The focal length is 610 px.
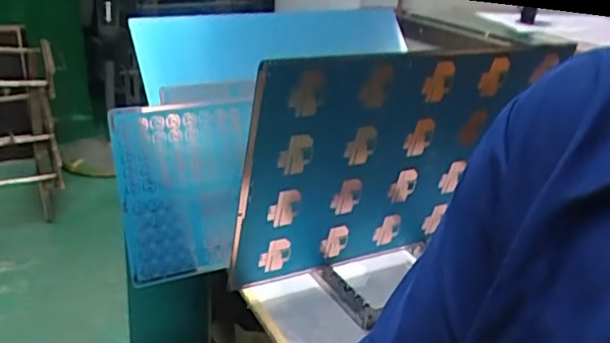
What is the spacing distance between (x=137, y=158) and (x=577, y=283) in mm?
630

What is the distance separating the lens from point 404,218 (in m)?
0.852

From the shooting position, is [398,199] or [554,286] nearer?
[554,286]

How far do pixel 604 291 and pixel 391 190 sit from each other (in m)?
0.569

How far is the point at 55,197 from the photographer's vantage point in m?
1.966

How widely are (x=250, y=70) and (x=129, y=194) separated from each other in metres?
0.570

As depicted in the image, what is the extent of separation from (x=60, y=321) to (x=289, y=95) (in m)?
1.179

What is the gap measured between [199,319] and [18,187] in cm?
84.9

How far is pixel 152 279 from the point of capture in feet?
2.590

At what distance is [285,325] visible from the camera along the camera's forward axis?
76.2cm

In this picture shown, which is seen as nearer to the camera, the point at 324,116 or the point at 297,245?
the point at 324,116

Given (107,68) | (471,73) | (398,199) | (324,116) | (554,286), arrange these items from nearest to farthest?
(554,286)
(324,116)
(471,73)
(398,199)
(107,68)

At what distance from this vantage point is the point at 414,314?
0.315 m

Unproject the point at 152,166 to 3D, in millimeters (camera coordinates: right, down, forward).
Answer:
(-197, -7, 788)

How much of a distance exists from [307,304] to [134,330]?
649 millimetres

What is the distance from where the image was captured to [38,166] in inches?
84.44

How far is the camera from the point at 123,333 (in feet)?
4.854

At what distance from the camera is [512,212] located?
265 millimetres

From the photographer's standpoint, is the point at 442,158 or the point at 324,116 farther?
the point at 442,158

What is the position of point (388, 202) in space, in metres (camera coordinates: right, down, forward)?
(0.111, 0.042, 0.815)

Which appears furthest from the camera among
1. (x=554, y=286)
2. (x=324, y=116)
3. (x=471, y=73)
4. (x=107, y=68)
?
(x=107, y=68)

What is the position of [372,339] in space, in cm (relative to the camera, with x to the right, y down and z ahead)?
(3.7, 9.3, 33.8)

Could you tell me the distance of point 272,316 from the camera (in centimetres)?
77.8
